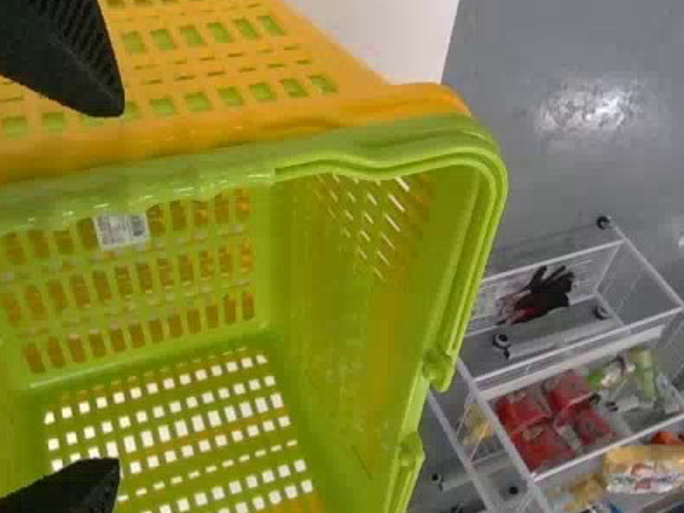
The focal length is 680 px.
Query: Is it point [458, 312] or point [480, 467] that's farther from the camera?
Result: point [480, 467]
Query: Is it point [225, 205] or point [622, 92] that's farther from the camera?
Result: point [622, 92]
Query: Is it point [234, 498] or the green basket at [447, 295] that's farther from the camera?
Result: point [234, 498]
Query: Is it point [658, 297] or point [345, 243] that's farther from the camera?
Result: point [658, 297]
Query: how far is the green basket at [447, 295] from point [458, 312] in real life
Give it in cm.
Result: 0.9 centimetres
